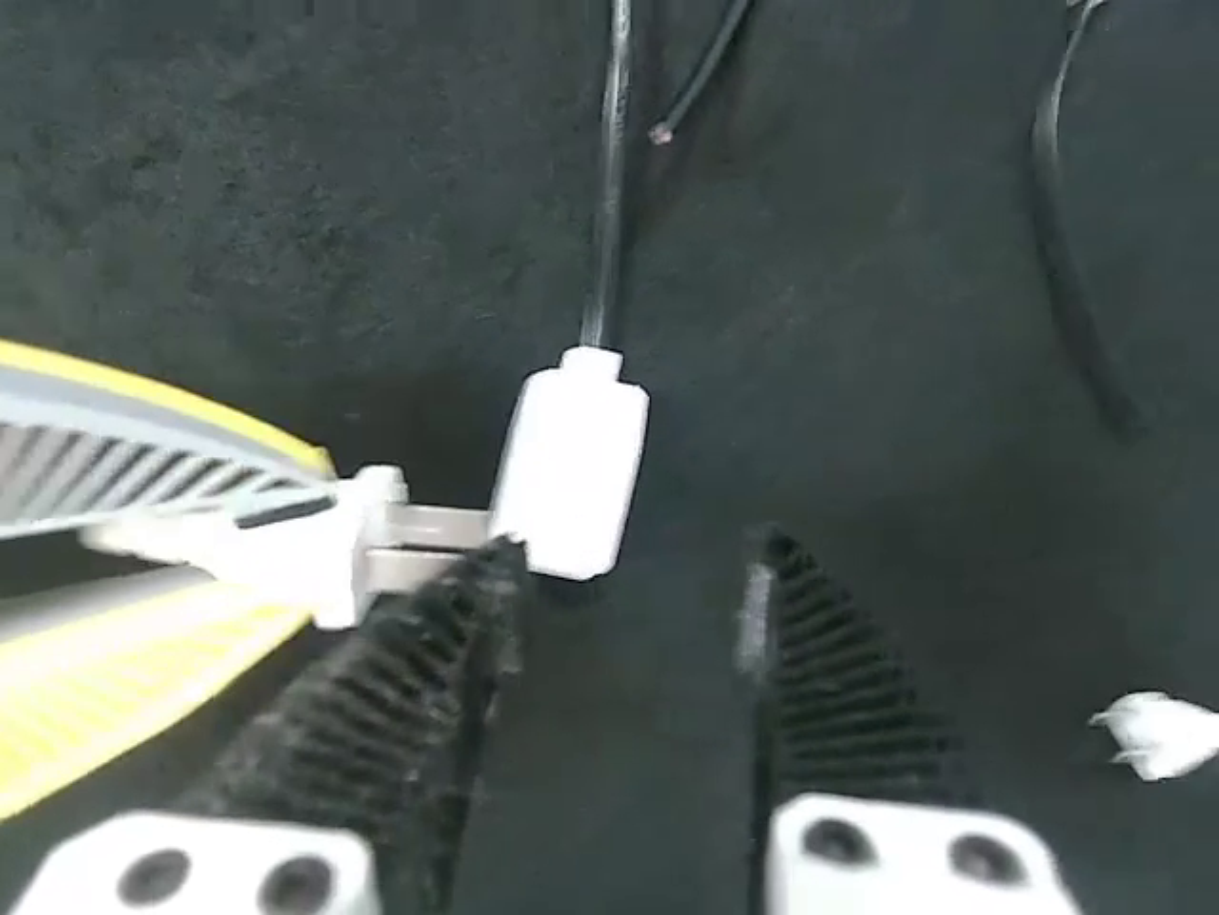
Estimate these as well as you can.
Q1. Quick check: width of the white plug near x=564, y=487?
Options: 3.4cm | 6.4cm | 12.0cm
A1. 3.4cm

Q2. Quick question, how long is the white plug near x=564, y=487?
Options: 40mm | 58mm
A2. 58mm

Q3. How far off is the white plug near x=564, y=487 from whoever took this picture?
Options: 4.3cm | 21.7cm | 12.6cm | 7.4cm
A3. 21.7cm

